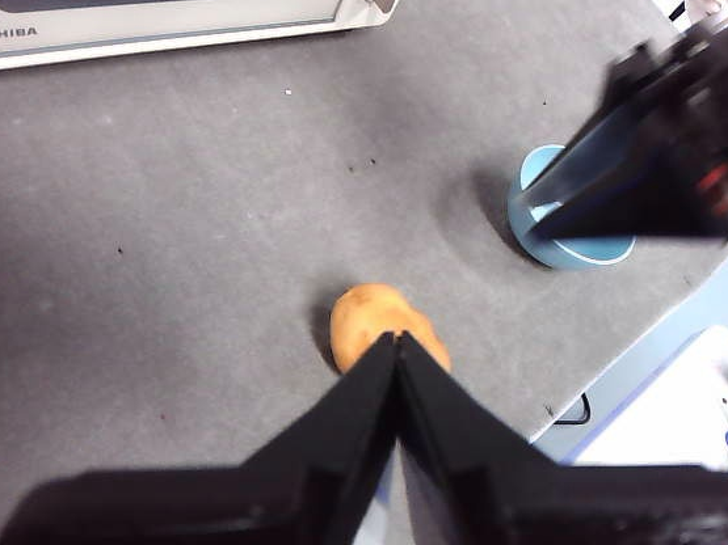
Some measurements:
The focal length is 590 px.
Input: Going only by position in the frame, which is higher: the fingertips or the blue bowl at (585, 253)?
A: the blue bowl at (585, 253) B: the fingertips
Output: A
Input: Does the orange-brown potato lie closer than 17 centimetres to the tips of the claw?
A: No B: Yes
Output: A
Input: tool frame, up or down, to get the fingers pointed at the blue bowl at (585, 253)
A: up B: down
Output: B
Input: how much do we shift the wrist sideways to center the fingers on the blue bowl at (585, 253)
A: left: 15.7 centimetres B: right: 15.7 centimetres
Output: B
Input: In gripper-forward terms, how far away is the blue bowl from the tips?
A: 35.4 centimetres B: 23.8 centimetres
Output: A
